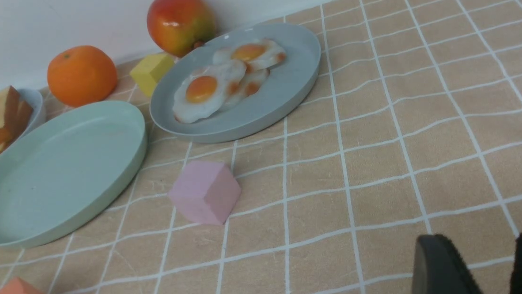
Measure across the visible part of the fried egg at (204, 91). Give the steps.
Physical size ~ 8.8 cm
Endpoints: (175, 117), (241, 61)
Apparent size = sqrt((241 - 175)**2 + (117 - 61)**2) = 87 px
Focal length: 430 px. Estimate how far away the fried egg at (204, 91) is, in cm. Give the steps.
Distance from the camera = focal length * physical size / apparent size = 430 * 8.8 / 87 = 43.5 cm
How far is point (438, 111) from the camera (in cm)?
34.3
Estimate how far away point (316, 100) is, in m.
0.40
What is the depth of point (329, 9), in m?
0.53
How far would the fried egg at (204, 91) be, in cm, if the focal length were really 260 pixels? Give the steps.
Distance from the camera = focal length * physical size / apparent size = 260 * 8.8 / 87 = 26.3 cm
